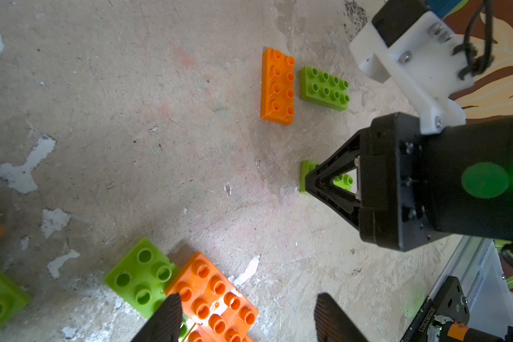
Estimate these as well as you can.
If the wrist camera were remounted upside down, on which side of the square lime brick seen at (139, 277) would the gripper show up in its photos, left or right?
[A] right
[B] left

B

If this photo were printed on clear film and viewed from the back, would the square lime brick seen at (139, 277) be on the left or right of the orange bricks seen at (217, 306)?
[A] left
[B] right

B

